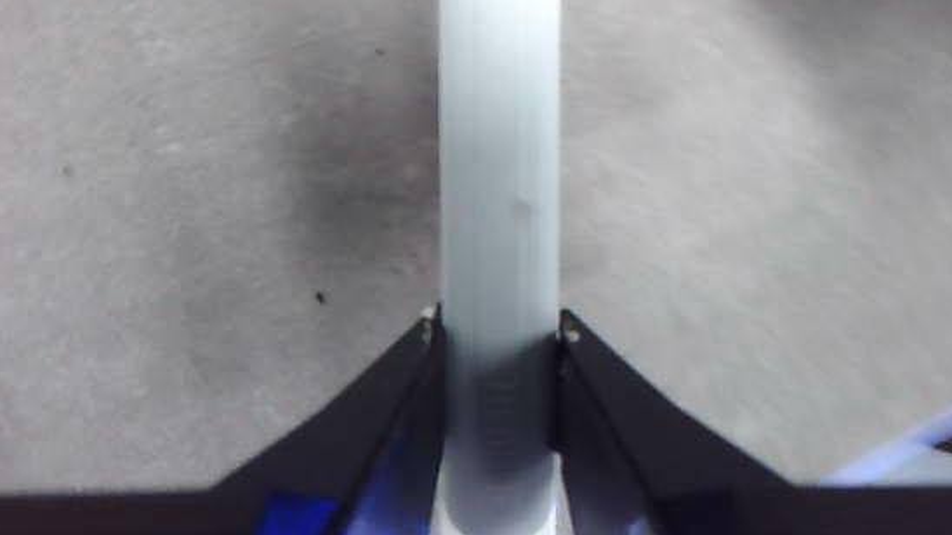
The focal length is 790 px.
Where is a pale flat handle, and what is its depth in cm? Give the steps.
Pixel: (499, 108)
Opposite edges: (440, 177), (558, 177)
Apparent size = 558 - 440 = 118 px
Physical size: about 1.7 cm
Depth = focal length * physical size / apparent size = 790 * 1.7 / 118 = 11.4 cm
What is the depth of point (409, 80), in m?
0.372
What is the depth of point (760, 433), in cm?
32.6
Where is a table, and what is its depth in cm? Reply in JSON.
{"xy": [141, 73], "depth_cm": 36.1}
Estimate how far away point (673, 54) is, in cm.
38.9
